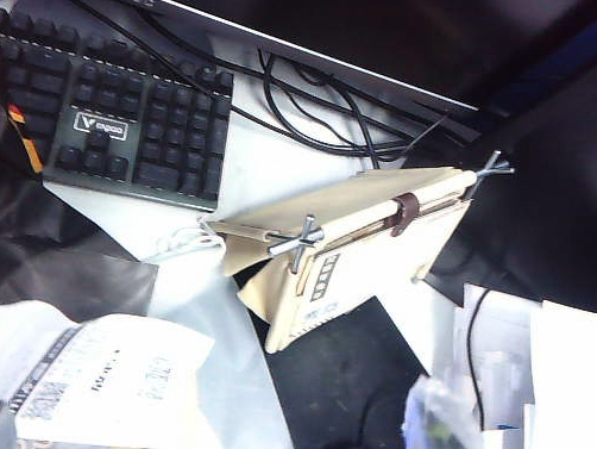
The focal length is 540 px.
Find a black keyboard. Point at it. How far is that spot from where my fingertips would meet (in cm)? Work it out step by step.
Where the fingertips would meet: pixel (209, 406), depth ≈ 9.6 cm
Black keyboard: pixel (117, 125), depth ≈ 47.2 cm
Forward = object depth − fingertip depth = 47.2 − 9.6 = 37.6 cm
Right of the fingertips ≈ -11.6 cm
Down from the fingertips ≈ -9.8 cm
Total distance = √(forward² + right² + down²) = √(37.6² + (-11.6)² + (-9.8)²) = 40.6 cm
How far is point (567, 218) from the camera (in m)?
0.49
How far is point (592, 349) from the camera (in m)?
0.46
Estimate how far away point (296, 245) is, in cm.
36.7
